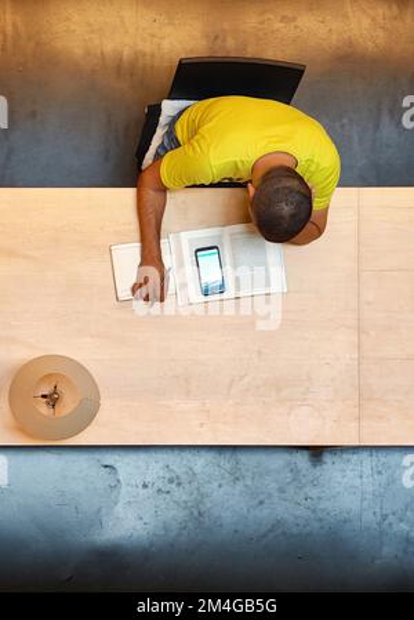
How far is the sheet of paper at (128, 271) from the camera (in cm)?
475.3
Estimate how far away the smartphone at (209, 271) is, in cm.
475.7
